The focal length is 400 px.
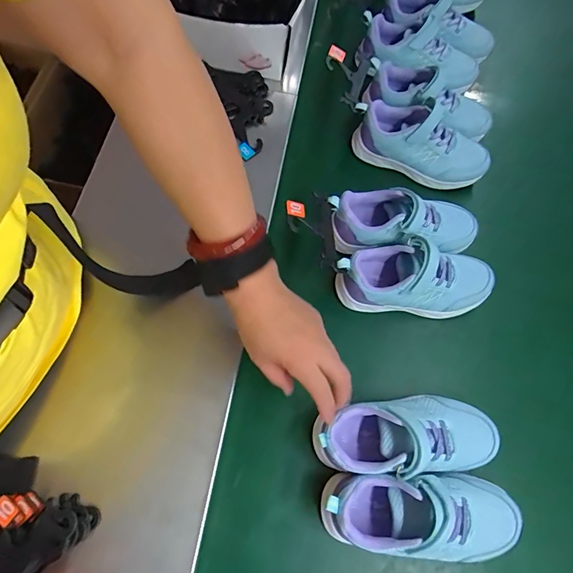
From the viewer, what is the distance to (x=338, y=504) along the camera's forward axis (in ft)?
1.193

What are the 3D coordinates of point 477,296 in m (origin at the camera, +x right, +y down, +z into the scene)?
(0.230, 0.012, 0.484)

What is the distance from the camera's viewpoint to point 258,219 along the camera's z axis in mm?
344

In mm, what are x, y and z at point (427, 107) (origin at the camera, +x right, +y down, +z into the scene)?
(187, -236, 532)

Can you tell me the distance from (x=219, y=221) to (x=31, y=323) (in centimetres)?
16.0

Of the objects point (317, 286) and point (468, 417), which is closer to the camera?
point (468, 417)

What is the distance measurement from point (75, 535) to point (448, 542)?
0.340 m

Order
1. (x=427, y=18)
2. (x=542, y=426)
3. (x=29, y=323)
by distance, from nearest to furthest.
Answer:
(x=29, y=323), (x=427, y=18), (x=542, y=426)

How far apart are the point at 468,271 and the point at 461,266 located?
0.010 meters

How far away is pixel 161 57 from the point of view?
10.20 inches

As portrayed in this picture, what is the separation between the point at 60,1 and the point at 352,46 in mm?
533

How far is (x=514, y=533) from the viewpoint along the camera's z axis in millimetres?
384

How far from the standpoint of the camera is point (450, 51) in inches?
23.82

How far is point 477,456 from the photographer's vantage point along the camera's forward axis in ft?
1.347

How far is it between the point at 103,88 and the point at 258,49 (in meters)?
0.354

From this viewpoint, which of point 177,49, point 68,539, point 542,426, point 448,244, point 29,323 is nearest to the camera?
point 177,49

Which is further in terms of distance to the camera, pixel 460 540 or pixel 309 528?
pixel 309 528

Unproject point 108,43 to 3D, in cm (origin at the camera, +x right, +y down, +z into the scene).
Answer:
(-11.0, -15.0, 24.9)

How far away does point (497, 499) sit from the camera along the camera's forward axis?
39.1cm

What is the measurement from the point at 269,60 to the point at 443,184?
30.2cm

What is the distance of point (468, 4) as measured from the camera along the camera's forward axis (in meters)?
0.677

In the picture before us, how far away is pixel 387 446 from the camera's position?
39.2 centimetres

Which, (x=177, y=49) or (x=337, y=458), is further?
(x=337, y=458)
